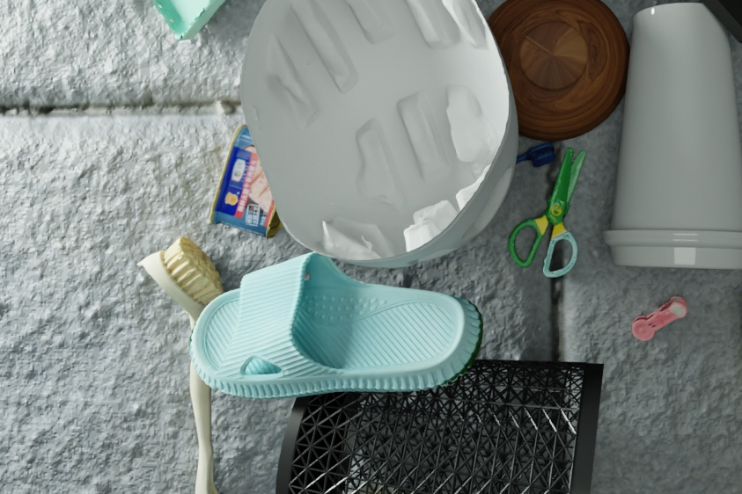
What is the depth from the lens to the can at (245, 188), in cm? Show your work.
Edge pixels: (245, 125), (245, 231)
Real size across the line of sight ~ 10.1 cm
Size in pixels = 231 - 125 = 106 px
Focal length ~ 810 px
Depth = focal length * real size / size in pixels = 810 * 10.1 / 106 = 77.2 cm
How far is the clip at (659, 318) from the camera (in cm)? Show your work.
Edge pixels: (632, 334), (687, 303)
Real size across the line of sight ~ 5.8 cm
Size in pixels = sqrt((687 - 632)**2 + (334 - 303)**2) = 63 px
Depth = focal length * real size / size in pixels = 810 * 5.8 / 63 = 74.6 cm
